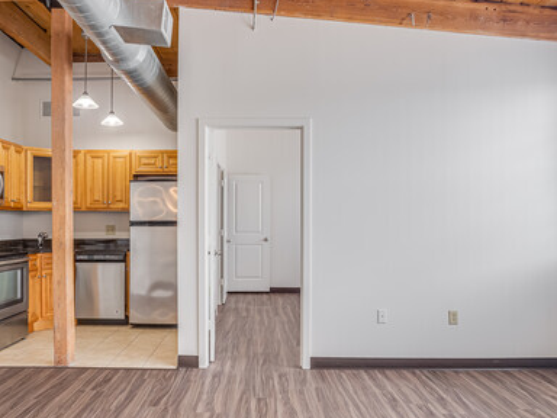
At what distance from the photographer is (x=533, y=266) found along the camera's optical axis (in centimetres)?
374

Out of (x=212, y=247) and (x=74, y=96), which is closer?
(x=212, y=247)

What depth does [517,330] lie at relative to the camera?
371cm

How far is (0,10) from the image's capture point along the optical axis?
427 centimetres

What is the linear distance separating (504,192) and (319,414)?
244 cm

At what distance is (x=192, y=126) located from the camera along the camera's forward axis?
3.68m

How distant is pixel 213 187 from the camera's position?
4.75m

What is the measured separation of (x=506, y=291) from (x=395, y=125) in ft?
5.56

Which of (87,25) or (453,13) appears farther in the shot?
(453,13)

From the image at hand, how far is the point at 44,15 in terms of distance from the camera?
15.2ft

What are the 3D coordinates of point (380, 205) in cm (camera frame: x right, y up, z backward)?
(86, 2, -371)

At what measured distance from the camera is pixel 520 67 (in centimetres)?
386

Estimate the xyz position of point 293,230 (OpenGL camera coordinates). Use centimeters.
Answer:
(26, -41, -787)

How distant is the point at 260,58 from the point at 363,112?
98 cm

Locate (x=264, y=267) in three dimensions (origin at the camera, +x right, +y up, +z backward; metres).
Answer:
(-0.26, -1.08, -7.71)

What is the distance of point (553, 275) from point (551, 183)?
0.78 metres

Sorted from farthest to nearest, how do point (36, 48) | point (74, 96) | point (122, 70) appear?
1. point (74, 96)
2. point (36, 48)
3. point (122, 70)

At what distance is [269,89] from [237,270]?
4526mm

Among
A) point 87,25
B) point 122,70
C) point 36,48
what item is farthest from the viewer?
point 36,48

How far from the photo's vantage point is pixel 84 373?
11.0 ft

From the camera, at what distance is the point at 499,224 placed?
3750 millimetres

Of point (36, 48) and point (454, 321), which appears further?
point (36, 48)

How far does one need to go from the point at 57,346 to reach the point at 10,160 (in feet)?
8.32
